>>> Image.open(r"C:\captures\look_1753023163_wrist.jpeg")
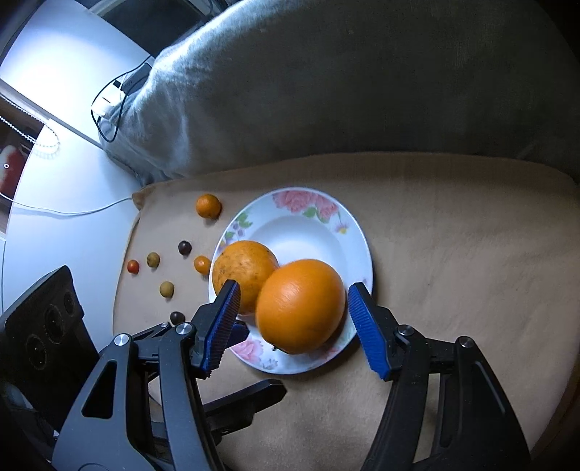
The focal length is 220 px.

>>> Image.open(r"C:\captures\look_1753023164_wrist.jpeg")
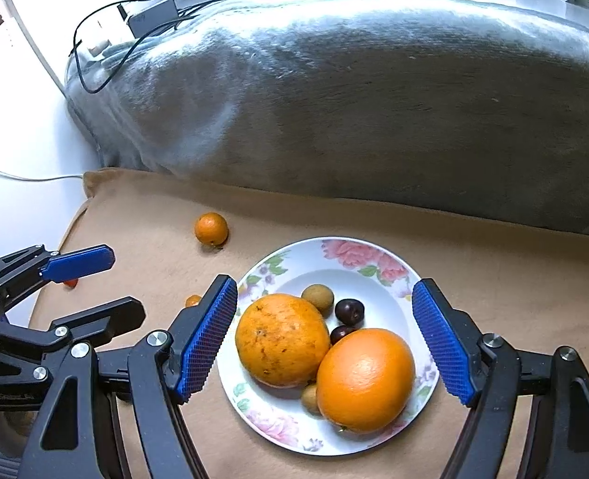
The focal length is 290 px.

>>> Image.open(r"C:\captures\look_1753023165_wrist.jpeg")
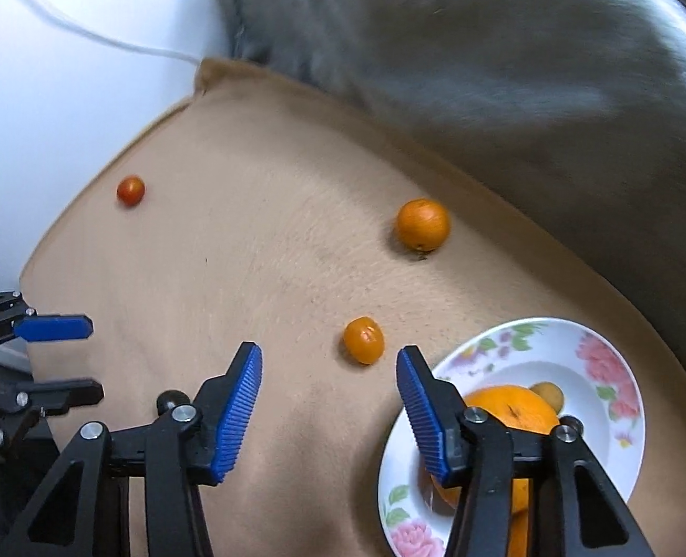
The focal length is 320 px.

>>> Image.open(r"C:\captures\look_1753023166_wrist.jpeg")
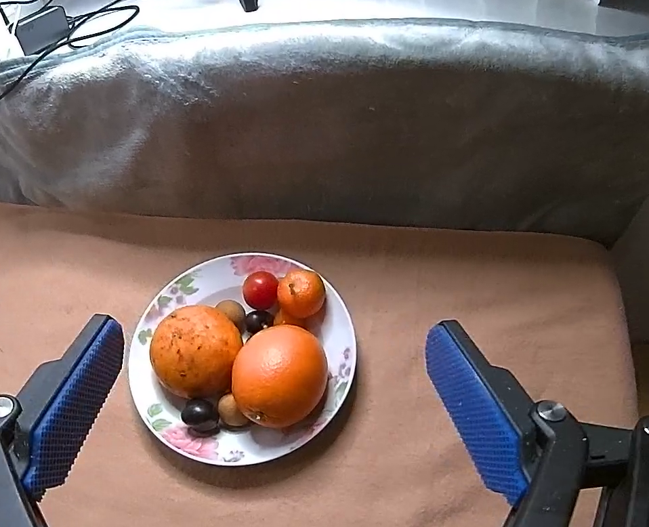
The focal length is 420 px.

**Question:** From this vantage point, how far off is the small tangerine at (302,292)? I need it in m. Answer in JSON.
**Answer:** {"value_m": 0.301}

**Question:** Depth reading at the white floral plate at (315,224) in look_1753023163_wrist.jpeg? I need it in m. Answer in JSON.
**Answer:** {"value_m": 0.211}

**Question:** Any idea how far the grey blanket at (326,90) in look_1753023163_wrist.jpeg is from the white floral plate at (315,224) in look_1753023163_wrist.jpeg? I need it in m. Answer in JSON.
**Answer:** {"value_m": 0.121}

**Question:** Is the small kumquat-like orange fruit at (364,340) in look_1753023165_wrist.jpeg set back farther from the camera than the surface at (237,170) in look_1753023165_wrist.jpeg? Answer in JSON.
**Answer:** {"value": false}

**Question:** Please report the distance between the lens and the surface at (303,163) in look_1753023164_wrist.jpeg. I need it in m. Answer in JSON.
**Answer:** {"value_m": 0.233}

